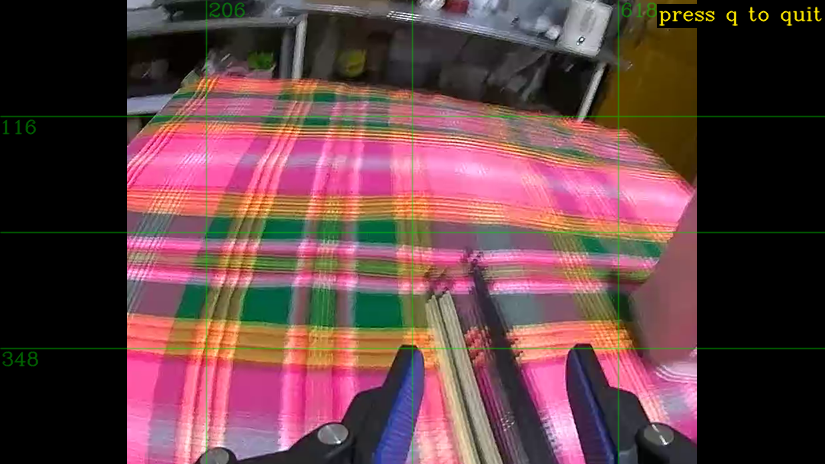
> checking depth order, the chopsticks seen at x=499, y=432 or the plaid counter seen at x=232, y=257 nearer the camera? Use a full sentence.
Of the chopsticks seen at x=499, y=432 and the plaid counter seen at x=232, y=257, the shallower in depth is the chopsticks.
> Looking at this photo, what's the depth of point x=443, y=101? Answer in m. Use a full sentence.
Looking through the camera, point x=443, y=101 is about 0.593 metres away.
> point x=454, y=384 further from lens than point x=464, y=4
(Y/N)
N
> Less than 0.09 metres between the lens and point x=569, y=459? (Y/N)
N
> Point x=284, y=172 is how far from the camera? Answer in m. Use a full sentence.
The image puts point x=284, y=172 at a depth of 0.382 metres.
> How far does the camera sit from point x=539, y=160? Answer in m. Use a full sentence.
Point x=539, y=160 has a depth from the camera of 0.490 metres.
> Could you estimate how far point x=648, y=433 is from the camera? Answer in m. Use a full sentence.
The image puts point x=648, y=433 at a depth of 0.066 metres.
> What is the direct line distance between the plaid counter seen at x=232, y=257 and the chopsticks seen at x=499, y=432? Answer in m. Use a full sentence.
Measured in 3D, the distance from the plaid counter seen at x=232, y=257 to the chopsticks seen at x=499, y=432 is 0.221 metres.
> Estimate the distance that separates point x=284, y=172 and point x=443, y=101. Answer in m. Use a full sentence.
A straight line from point x=284, y=172 to point x=443, y=101 would be 0.302 metres long.
